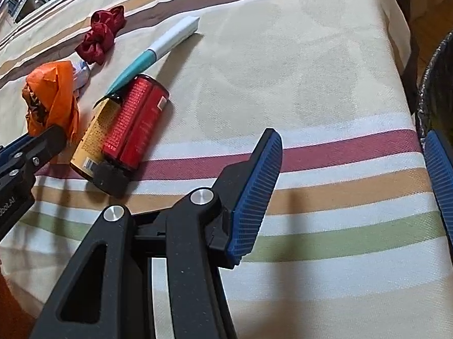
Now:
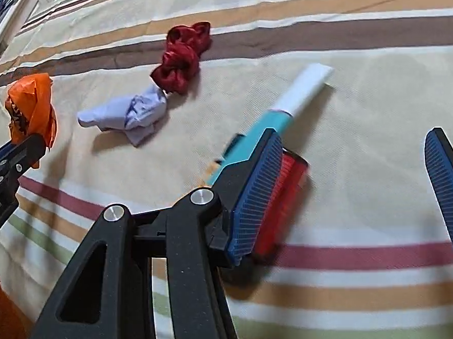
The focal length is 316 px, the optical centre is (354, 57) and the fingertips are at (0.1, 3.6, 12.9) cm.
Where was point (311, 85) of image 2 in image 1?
[176, 31]
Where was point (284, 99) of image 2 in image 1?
[154, 44]
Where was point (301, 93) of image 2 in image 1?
[167, 37]
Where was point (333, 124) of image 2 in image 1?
[195, 62]
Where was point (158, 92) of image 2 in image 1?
[82, 64]
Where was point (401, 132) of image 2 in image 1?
[246, 60]
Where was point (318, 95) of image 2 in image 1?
[185, 41]
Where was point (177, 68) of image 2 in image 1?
[95, 42]
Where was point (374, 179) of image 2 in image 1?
[219, 99]
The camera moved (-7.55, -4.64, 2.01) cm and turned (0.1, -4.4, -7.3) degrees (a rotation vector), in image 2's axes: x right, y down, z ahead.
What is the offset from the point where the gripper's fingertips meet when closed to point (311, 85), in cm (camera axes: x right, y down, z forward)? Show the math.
Match in image 1: (176, 31)
Lens distortion: too large to triangulate
Depth ≈ 17.2 cm
Right of the camera = (x − centre x) × depth ÷ focal length = (311 − 354) × 17.2 ÷ 316 = -2.3 cm
Down from the camera = (y − centre y) × depth ÷ focal length = (85 − 57) × 17.2 ÷ 316 = 1.5 cm
From the fingertips = (right, down, depth) − fingertips = (-2.3, 1.5, 17.2) − (0.1, 3.6, 12.9) = (-2.4, -2.1, 4.3) cm
Between the fingers? no
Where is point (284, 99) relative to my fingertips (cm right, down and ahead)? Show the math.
Match in image 1: (154, 44)
Lens distortion: too large to triangulate
Depth ≈ 16.1 cm
Right of the camera = (x − centre x) × depth ÷ focal length = (284 − 354) × 16.1 ÷ 316 = -3.6 cm
Down from the camera = (y − centre y) × depth ÷ focal length = (99 − 57) × 16.1 ÷ 316 = 2.1 cm
From the fingertips = (right, down, depth) − fingertips = (-3.6, 2.1, 16.1) − (0.1, 3.6, 12.9) = (-3.7, -1.5, 3.2) cm
Between the fingers? no
